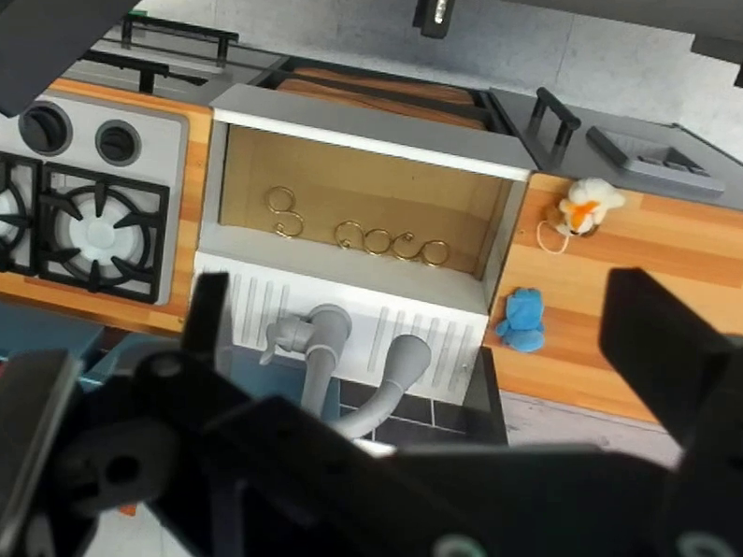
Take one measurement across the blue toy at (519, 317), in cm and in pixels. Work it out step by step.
True size ≈ 6.6 cm
Opposite edges: (519, 289), (519, 350)
Apparent size = 350 - 289 = 61 px
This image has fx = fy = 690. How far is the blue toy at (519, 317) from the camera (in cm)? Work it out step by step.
Distance = focal length * true size / apparent size = 690 * 6.6 / 61 = 74.7 cm
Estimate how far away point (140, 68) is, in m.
0.78
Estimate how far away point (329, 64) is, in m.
1.20
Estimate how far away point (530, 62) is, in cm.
118.5
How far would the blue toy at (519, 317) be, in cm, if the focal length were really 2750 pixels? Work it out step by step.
Distance = focal length * true size / apparent size = 2750 * 6.6 / 61 = 297.5 cm
